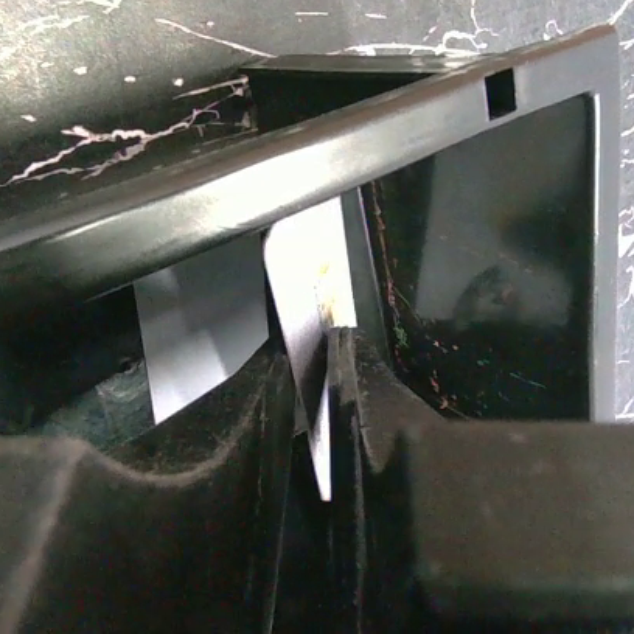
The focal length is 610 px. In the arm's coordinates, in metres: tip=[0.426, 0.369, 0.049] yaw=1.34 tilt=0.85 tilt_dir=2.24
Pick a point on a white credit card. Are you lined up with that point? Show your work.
White credit card: at (302, 303)
Where the gripper would land, going straight down: (257, 306)
Error right in the picture: about -0.013 m, after correcting for the viewing angle (in raw pixels, the point is right of the landing spot)
Error up in the picture: about 0.014 m
Picture right, in the arm's axes = (cos(yaw), sin(yaw)) = (cos(1.34), sin(1.34)) = (0.229, 0.973)
Picture up, in the arm's axes = (-sin(yaw), cos(yaw)) = (-0.973, 0.229)
Move = error right * picture right + error up * picture up = -0.013 * (0.229, 0.973) + 0.014 * (-0.973, 0.229) = (-0.017, -0.009) m
New position = tip + move = (0.426, 0.369) + (-0.017, -0.009) = (0.409, 0.360) m
Length of the move = sqrt((-0.017)^2 + (-0.009)^2) = 0.019 m
Lined up (within 0.02 m)? 0.019 < 0.02, so yes
